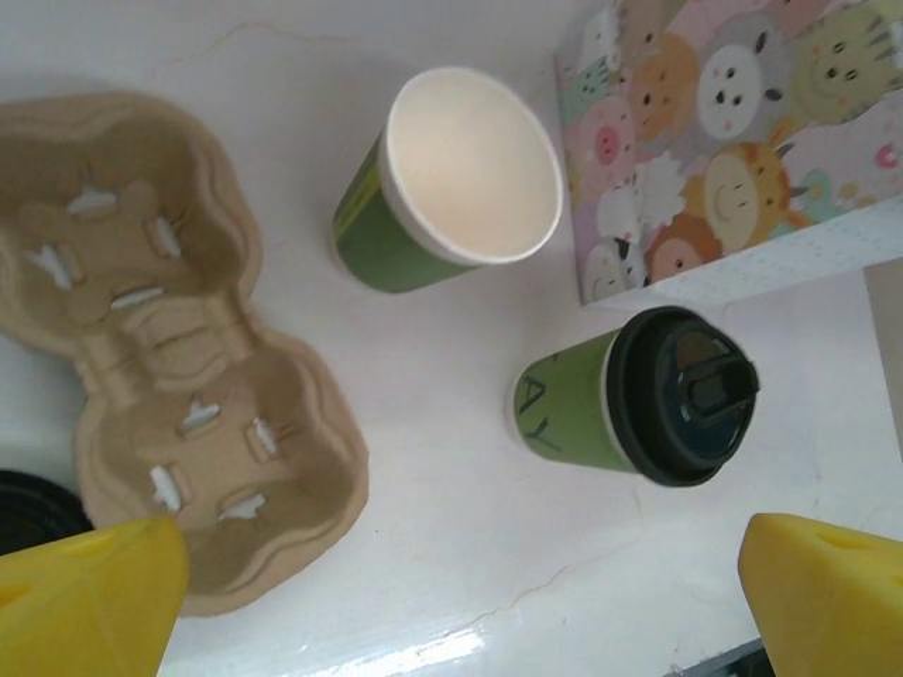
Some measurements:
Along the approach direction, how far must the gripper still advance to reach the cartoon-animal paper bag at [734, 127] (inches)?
In the pointing direction, the distance still to close between the jaws and the cartoon-animal paper bag at [734, 127] is 9.8 in.
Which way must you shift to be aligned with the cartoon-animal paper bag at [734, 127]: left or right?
To line up with the cartoon-animal paper bag at [734, 127], the gripper must shift right.
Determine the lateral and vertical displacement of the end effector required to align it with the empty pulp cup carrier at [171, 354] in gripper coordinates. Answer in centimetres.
The in-plane displacement from the gripper axis to the empty pulp cup carrier at [171, 354] amounts to 11.3 cm to the left and 2.8 cm down.
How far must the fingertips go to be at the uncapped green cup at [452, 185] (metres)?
Measured from the fingertips, the uncapped green cup at [452, 185] is 0.243 m away.
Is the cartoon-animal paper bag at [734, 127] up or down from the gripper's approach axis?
To aim directly at the cartoon-animal paper bag at [734, 127], the end effector must shift, in its own frame, up.
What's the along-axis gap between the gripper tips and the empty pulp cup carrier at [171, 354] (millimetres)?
The approach-axis offset between the TCP and the empty pulp cup carrier at [171, 354] is 123 mm.
